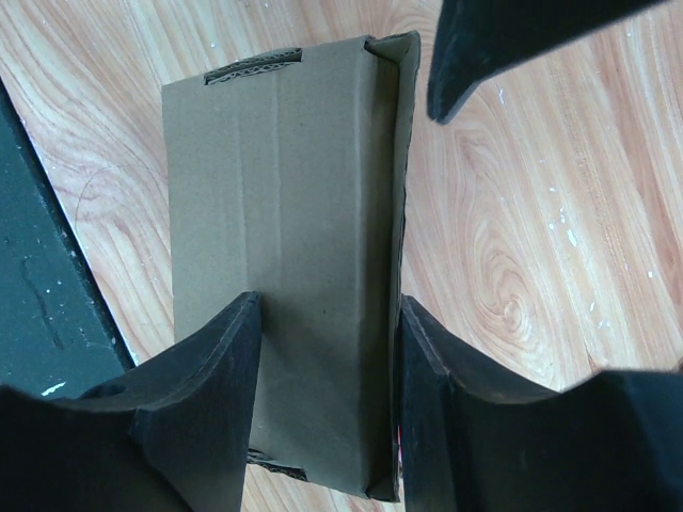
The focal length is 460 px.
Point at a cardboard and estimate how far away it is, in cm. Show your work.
Pixel: (289, 123)
Edge pixels: (270, 469), (292, 49)
Apparent size = √((292 - 270)² + (469 - 49)²) = 421 px
Actual size ≈ 13.3 cm
Depth = focal length × actual size / apparent size = 460 × 13.3 / 421 = 14.5 cm
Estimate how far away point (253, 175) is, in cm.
14.5
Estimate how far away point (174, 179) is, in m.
0.164
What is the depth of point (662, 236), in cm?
24.3
